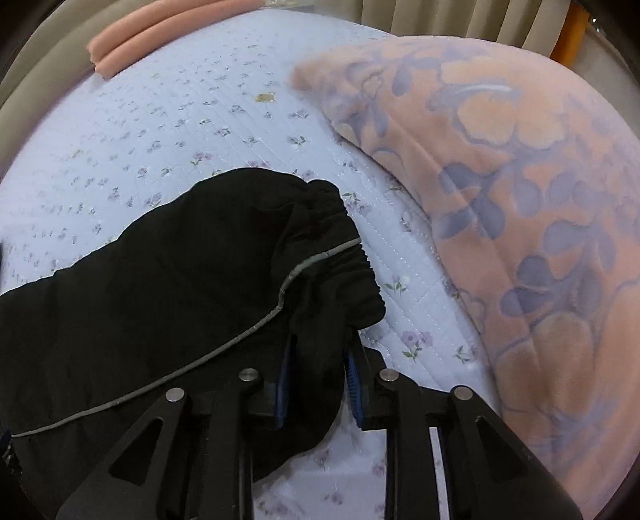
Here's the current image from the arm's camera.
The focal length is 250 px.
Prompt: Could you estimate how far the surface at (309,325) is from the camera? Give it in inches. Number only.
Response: 3.8

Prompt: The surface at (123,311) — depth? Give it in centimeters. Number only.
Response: 9.4

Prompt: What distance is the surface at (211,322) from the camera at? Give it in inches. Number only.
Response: 4.0

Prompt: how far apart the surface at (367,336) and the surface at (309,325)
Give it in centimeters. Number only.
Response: 3.4

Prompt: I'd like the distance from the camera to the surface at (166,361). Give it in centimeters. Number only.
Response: 9.2

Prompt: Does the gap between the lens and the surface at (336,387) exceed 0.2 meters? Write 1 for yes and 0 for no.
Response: 0

